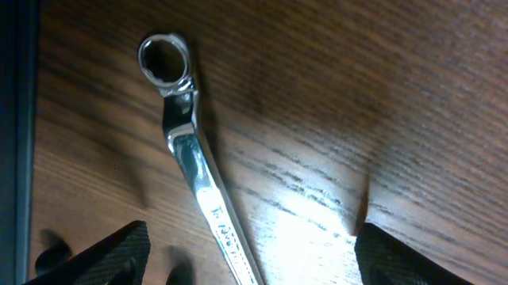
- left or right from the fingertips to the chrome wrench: Left
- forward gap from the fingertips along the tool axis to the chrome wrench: 0.9 centimeters
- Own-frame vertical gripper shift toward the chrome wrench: Up
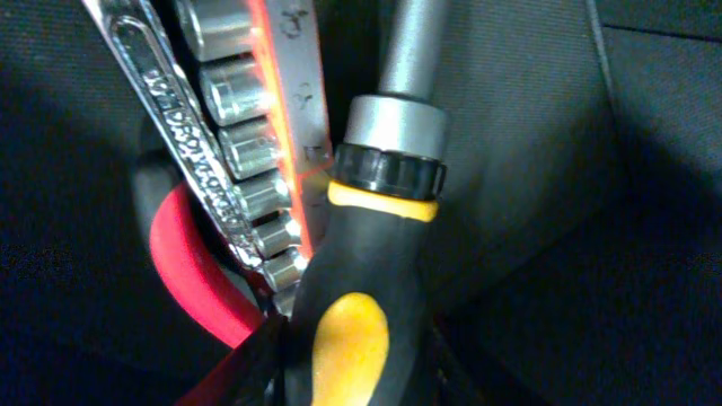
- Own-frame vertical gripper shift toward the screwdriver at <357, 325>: Up
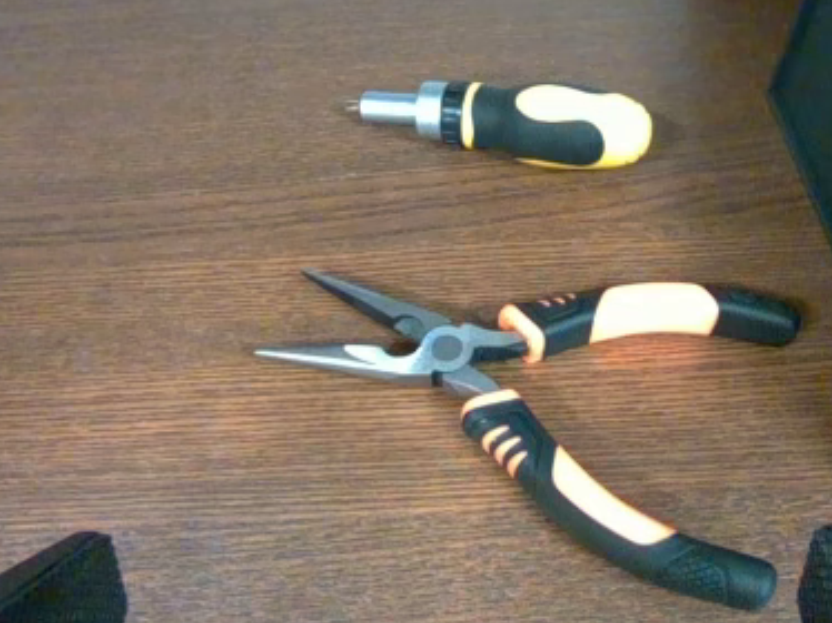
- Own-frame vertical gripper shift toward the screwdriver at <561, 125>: Up
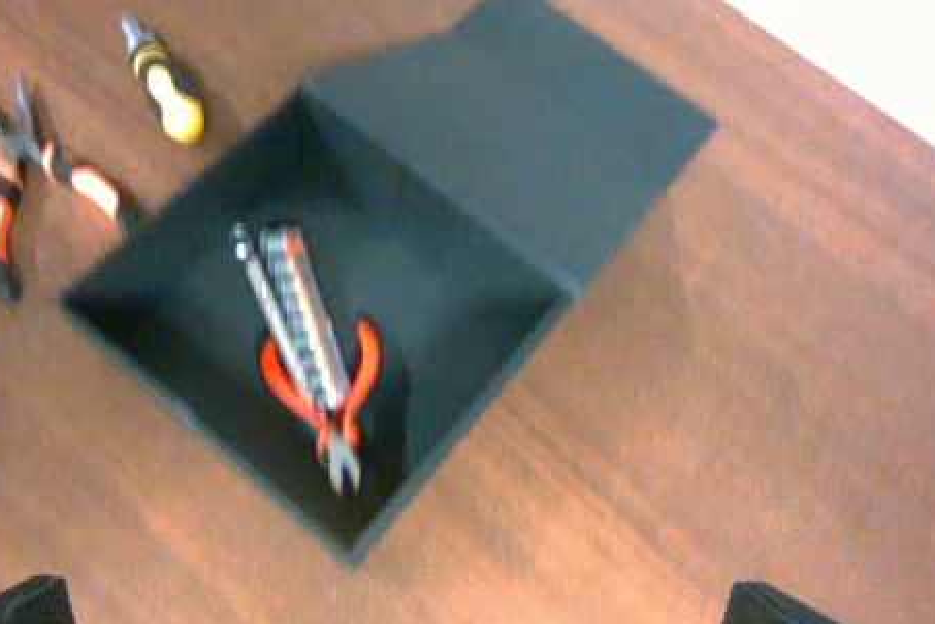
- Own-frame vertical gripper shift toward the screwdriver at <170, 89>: Up
